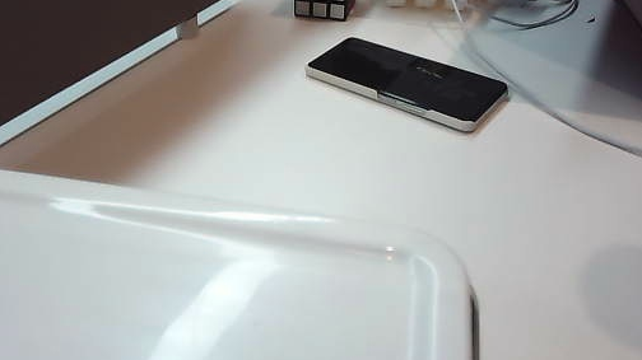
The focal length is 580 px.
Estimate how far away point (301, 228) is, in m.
0.15
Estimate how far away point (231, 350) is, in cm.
12.8
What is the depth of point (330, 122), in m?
0.46
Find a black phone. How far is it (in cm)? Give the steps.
Pixel: (446, 94)
Opposite edges: (320, 56), (492, 109)
Size in the image = √((492 - 320)² + (109 - 56)²) = 180 px
True size ≈ 15.7 cm
Depth = focal length · true size / size in the image = 580 · 15.7 / 180 = 50.6 cm
